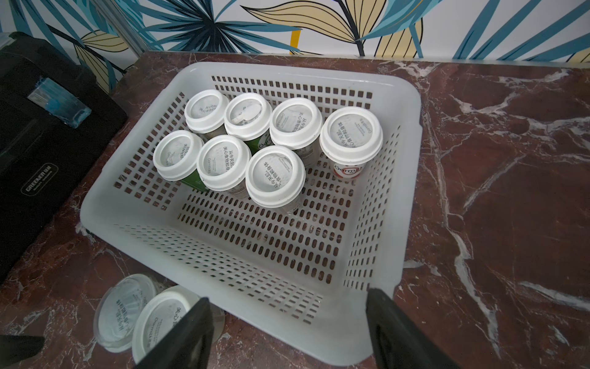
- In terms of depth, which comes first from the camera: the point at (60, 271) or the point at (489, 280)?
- The point at (489, 280).
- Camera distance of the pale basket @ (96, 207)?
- Roughly 24.9 cm.
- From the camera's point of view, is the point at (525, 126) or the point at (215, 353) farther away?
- The point at (525, 126).
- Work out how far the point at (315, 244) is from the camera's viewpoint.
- Roughly 27.7 cm.
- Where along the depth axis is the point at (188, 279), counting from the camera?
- Roughly 18.4 cm.
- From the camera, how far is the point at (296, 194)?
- Roughly 23.4 cm.
